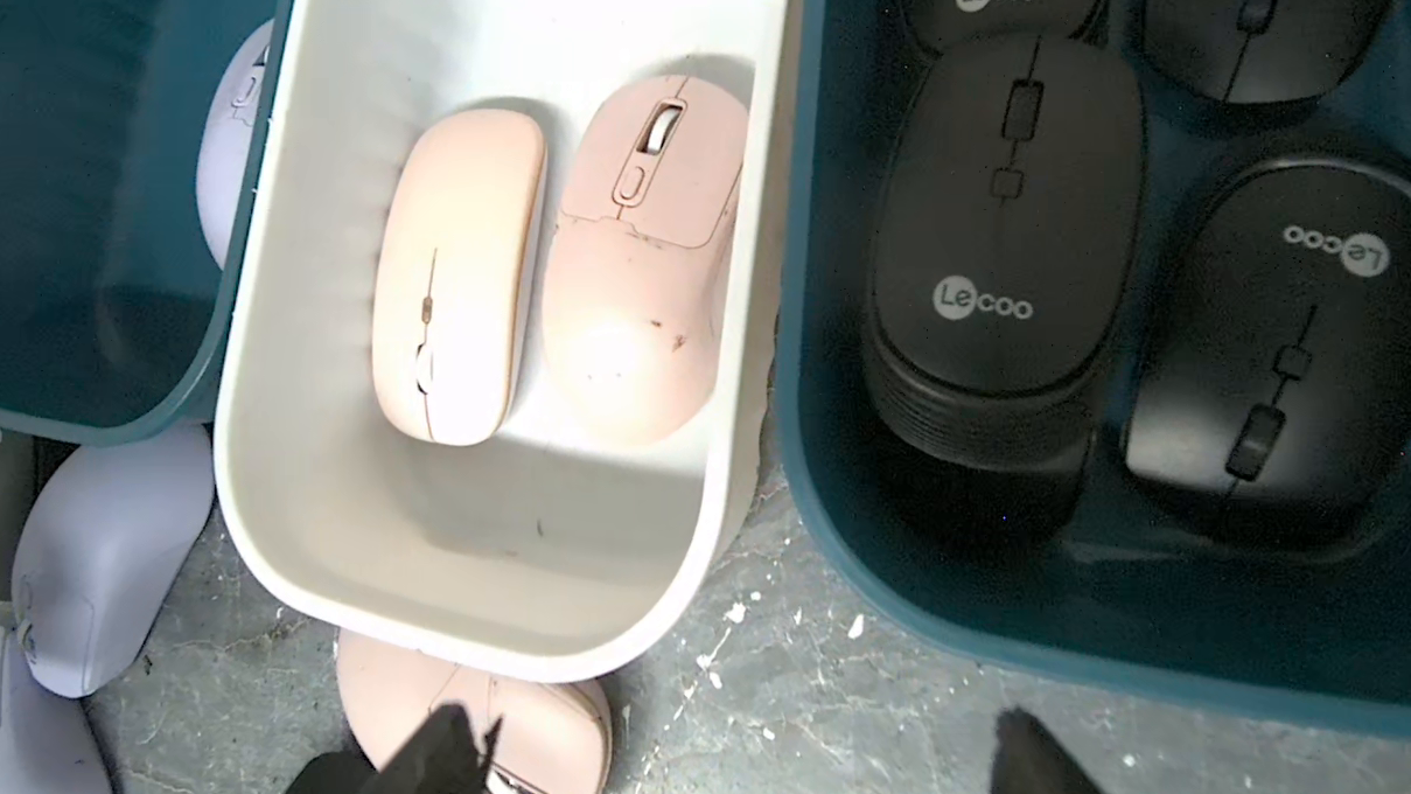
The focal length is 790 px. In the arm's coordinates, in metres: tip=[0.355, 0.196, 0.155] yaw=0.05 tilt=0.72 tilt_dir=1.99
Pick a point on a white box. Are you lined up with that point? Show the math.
White box: pixel (442, 604)
Going straight down, the gripper lands at: (898, 585)
Offset right in the image ≈ -0.119 m
Offset up in the image ≈ -0.005 m
Image right, in the arm's axes = (cos(yaw), sin(yaw)) = (cos(0.05), sin(0.05)) = (0.999, 0.050)
Image up, in the arm's axes = (-sin(yaw), cos(yaw)) = (-0.050, 0.999)
Move = offset right × image right + offset up × image up = -0.119 × (0.999, 0.050) + (-0.005) × (-0.050, 0.999) = (-0.119, -0.011) m
Target = tip + move = (0.355, 0.196) + (-0.119, -0.011) = (0.236, 0.185) m
Length of the move = √((-0.119)² + (-0.011)²) = 0.120 m
Lined up (within 0.02 m)? 0.120 ≥ 0.02, so no
